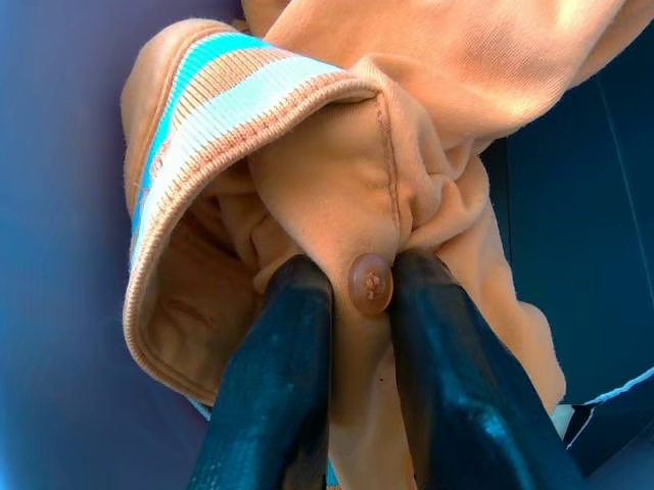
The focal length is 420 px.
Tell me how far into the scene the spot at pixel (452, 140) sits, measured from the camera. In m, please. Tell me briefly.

The z-distance from the camera to the spot at pixel (452, 140) is 0.102m.

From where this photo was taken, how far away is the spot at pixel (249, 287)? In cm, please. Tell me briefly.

In camera coordinates, the spot at pixel (249, 287) has a depth of 9.6cm.

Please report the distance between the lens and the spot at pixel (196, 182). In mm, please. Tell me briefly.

Looking through the camera, the spot at pixel (196, 182) is about 67mm away.

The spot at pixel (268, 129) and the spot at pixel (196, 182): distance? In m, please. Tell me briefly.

The spot at pixel (268, 129) and the spot at pixel (196, 182) are 0.015m apart.

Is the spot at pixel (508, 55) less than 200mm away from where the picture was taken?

Yes

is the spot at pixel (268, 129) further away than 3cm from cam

Yes

